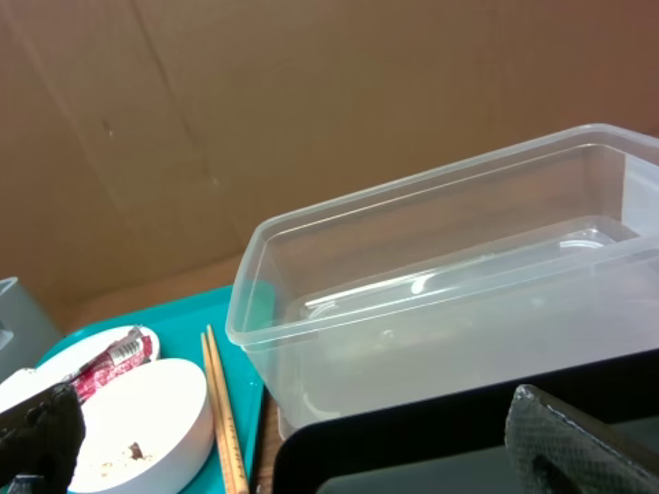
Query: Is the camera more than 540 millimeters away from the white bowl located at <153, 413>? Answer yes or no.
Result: No.
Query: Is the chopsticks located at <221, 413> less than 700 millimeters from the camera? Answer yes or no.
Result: Yes.
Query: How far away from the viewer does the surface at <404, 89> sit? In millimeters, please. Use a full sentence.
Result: Measured from the camera, the surface at <404, 89> is 558 millimeters away.
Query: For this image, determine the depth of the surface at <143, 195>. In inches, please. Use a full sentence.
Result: The distance between the lens and the surface at <143, 195> is 23.8 inches.
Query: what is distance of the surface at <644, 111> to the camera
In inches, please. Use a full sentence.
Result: The surface at <644, 111> appears at a camera distance of 23.0 inches.
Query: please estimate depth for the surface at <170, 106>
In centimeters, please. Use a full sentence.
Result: The estimated depth of the surface at <170, 106> from the camera is 55.2 centimeters.
